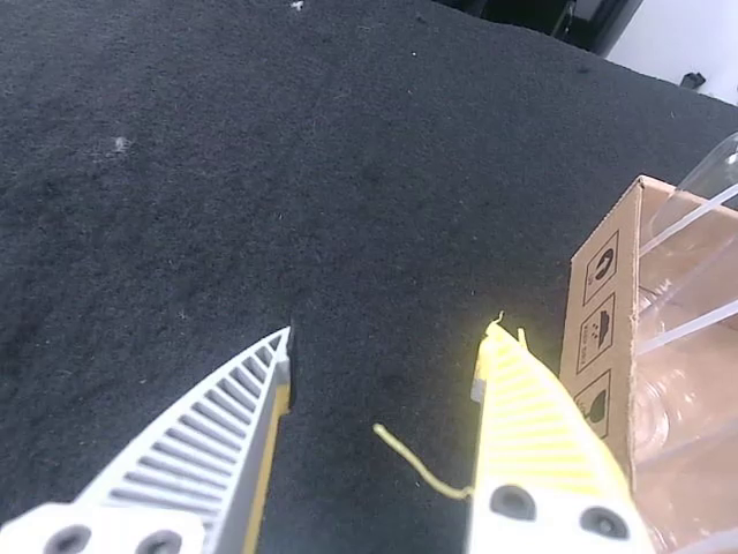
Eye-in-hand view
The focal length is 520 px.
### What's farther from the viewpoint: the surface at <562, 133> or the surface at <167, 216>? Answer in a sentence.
Between the surface at <562, 133> and the surface at <167, 216>, the more distant from the lens is the surface at <562, 133>.

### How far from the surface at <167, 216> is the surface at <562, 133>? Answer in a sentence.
The distance from the surface at <562, 133> to the surface at <167, 216> is 21.1 cm.

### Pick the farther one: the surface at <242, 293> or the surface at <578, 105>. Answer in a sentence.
Of the pair the surface at <242, 293> and the surface at <578, 105>, the one farther out is the surface at <578, 105>.

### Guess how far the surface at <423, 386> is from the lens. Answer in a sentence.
The camera is separated from the surface at <423, 386> by 19.1 cm.

